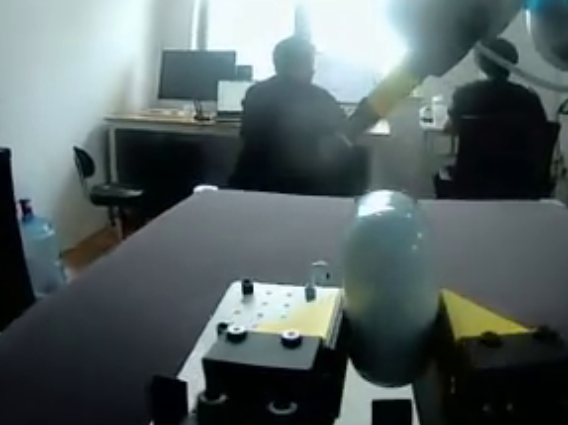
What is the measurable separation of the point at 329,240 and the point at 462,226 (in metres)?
0.20

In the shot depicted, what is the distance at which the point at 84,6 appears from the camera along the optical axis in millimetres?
2027

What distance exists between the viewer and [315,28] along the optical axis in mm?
2640

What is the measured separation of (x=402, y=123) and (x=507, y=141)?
1.10m

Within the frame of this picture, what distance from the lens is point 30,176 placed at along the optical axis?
190.2 cm

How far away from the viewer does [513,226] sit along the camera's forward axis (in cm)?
55.7

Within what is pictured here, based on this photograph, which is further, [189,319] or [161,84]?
[161,84]

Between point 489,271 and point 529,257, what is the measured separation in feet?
0.24

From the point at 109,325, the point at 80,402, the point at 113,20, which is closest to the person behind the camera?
the point at 80,402

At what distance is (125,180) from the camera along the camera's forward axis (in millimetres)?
2720

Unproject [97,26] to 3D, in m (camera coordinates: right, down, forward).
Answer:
(-1.198, -1.035, 2.187)

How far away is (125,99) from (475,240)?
2593 millimetres

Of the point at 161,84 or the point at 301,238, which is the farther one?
the point at 161,84

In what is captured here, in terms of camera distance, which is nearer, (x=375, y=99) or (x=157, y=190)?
(x=375, y=99)

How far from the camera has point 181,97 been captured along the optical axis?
8.840 ft

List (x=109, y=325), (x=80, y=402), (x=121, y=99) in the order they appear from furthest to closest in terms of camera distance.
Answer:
1. (x=121, y=99)
2. (x=109, y=325)
3. (x=80, y=402)

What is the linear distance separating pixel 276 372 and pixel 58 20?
2.41m

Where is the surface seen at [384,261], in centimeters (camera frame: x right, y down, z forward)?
(2.2, 1.1, 9.0)

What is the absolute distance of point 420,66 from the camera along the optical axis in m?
0.33

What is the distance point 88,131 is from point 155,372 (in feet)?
7.81

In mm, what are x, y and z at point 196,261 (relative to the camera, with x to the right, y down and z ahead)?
(-102, 59, 477)

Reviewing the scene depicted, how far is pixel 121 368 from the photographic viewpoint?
0.28 meters

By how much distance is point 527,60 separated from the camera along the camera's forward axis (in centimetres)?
249.2
